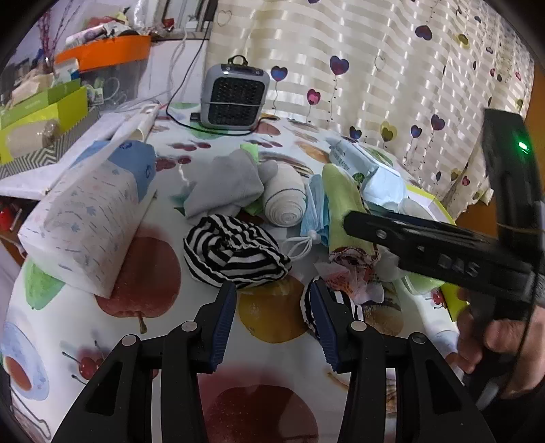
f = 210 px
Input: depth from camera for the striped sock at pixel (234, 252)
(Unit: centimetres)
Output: Roughly 16.1 centimetres from the viewpoint.
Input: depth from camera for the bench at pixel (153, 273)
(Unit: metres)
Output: The camera is 0.153 metres from the bench at pixel (153, 273).
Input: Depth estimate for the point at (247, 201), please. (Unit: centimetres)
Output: Its depth is about 20.2 centimetres.
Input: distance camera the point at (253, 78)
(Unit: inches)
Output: Around 11.5 inches.
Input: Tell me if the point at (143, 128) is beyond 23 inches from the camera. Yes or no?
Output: No
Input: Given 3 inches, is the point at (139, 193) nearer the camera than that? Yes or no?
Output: No
